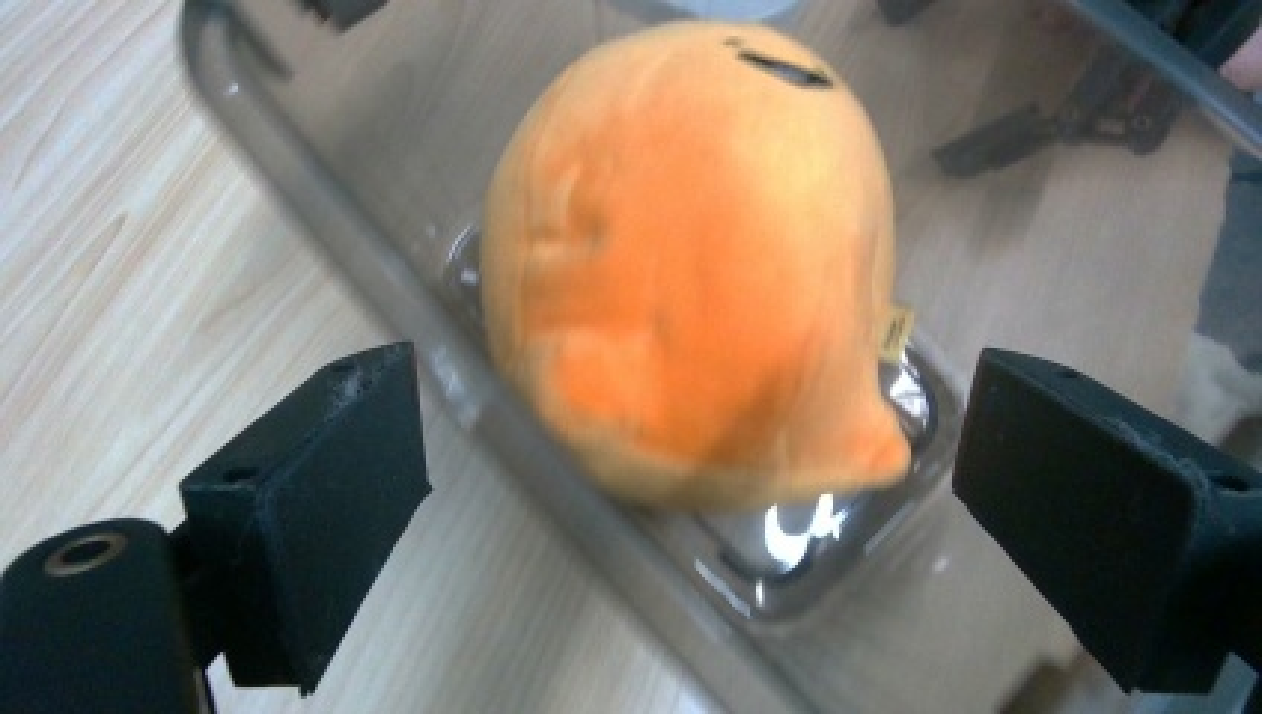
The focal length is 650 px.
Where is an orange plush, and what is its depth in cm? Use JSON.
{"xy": [689, 236], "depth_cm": 14.1}
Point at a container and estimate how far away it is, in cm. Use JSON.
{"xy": [962, 102], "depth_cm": 28.6}
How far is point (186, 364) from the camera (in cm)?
24.5
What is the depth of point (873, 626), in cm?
22.5
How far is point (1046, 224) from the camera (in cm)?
27.1
